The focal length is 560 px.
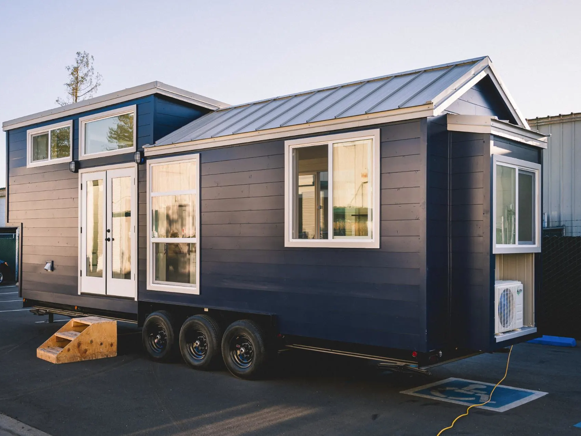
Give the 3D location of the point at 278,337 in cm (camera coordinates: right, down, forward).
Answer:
(-15, 147, 692)

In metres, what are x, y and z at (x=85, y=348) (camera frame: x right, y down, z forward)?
(-3.06, 1.94, 8.32)

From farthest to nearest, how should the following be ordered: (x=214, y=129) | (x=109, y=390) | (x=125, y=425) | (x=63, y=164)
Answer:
1. (x=63, y=164)
2. (x=214, y=129)
3. (x=109, y=390)
4. (x=125, y=425)

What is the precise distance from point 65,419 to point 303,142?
3.91m

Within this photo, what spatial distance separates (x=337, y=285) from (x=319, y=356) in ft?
8.75

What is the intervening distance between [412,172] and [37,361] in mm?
6122

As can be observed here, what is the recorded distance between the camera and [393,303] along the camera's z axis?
5.81 m

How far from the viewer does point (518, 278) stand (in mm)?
6922

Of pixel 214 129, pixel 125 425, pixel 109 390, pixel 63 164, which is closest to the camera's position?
pixel 125 425

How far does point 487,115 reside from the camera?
270 inches

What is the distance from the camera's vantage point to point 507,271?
695 centimetres

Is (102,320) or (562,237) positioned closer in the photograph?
(102,320)

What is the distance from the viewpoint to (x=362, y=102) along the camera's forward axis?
667cm

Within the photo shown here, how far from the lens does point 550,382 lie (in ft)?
23.3

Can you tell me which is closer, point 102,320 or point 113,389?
point 113,389

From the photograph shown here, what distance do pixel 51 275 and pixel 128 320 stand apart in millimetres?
2247

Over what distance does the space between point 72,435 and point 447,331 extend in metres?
3.79

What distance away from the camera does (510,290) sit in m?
6.31

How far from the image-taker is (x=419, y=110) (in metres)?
5.68

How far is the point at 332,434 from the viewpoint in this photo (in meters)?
5.09

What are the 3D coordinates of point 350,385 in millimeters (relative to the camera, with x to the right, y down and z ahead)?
(733, 2038, 6837)

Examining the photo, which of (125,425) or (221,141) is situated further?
(221,141)

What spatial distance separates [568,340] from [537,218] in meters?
3.89
